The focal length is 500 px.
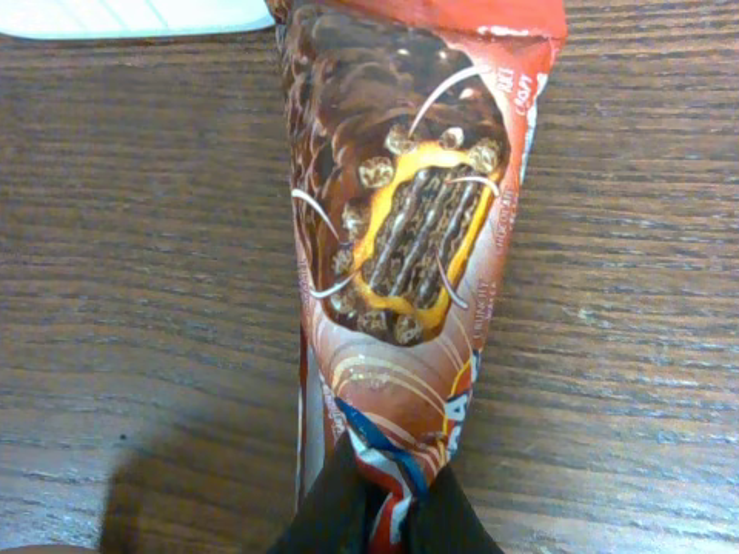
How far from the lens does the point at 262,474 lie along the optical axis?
0.362ft

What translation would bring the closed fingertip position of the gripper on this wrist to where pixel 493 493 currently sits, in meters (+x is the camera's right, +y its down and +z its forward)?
(0.022, 0.010, 0.006)

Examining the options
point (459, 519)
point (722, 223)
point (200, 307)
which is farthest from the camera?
point (200, 307)

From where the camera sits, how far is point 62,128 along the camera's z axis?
0.411 ft

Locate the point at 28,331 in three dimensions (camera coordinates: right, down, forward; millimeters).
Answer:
(-83, 13, 124)

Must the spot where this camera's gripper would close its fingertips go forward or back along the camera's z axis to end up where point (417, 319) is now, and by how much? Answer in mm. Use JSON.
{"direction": "back", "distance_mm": 21}

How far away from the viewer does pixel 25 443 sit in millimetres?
123

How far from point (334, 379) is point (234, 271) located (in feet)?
0.161

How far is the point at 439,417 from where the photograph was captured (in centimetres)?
7.3

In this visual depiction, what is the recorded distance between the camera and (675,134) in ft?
0.321

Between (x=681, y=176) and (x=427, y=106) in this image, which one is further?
(x=681, y=176)

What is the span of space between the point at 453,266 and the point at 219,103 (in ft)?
0.246

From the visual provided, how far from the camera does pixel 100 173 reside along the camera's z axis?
0.402ft

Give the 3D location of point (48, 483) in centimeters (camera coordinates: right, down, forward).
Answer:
(-7.6, 4.9, 12.1)

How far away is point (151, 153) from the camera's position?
12.0 centimetres

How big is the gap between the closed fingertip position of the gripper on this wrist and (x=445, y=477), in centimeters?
2.5

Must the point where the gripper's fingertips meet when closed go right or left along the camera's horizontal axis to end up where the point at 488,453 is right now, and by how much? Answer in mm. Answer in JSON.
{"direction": "right", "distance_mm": 22}

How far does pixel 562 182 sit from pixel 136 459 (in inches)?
4.45

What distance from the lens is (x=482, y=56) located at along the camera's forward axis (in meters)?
0.077

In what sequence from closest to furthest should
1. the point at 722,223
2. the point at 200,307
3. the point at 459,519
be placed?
the point at 459,519 → the point at 722,223 → the point at 200,307

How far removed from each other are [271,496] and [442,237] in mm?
72

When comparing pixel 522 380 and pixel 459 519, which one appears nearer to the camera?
pixel 459 519

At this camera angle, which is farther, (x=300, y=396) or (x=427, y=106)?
(x=300, y=396)

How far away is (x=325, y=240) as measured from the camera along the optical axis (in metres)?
0.077

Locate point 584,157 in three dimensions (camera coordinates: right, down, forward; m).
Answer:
(0.044, -0.025, 0.101)

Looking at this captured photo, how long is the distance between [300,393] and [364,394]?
0.132 ft

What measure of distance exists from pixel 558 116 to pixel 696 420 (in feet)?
0.218
